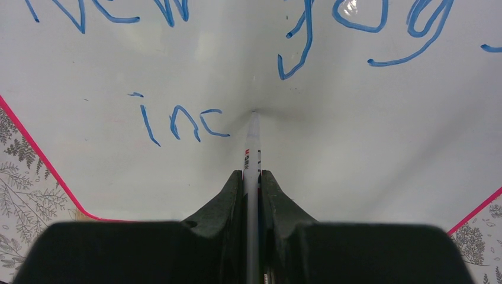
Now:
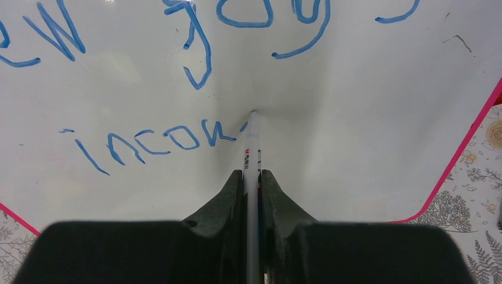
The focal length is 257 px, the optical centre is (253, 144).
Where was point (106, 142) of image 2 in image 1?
[170, 114]
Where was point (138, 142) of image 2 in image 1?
[203, 120]
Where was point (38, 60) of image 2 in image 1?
[138, 19]
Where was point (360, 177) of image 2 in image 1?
[401, 194]
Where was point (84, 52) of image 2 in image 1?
[186, 20]
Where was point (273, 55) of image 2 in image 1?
[368, 61]
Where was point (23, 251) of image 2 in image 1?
[41, 205]
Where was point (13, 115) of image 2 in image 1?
[90, 69]
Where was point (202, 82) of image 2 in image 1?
[290, 73]
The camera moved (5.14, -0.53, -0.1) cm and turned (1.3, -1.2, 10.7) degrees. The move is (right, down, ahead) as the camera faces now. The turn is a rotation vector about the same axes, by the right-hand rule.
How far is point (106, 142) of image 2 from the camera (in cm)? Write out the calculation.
In image 1: (170, 114)
Lens distortion: small
Corrected for the turn = (170, 114) rotated by (-1.3, 1.2, -10.7) degrees = (172, 135)
Shift in x = 172 - 106 = 66 px
Pixels from centre = 172 - 253 = -81 px
Depth = (focal length * move right - pixels from centre * move ahead) / shift = (257 * 5.14 - (-81) * (-0.1)) / 66 = (1320.98 - 8.1) / 66 = 1312.88 / 66 = 19.9 cm
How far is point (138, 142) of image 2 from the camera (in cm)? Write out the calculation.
In image 1: (203, 120)
Lens distortion: small
Corrected for the turn = (203, 120) rotated by (-1.3, 1.2, -10.7) degrees = (206, 135)
Shift in x = 206 - 138 = 68 px
Pixels from centre = 206 - 253 = -47 px
Depth = (focal length * move right - pixels from centre * move ahead) / shift = (257 * 5.14 - (-47) * (-0.1)) / 68 = (1320.98 - 4.7) / 68 = 1316.28 / 68 = 19.4 cm
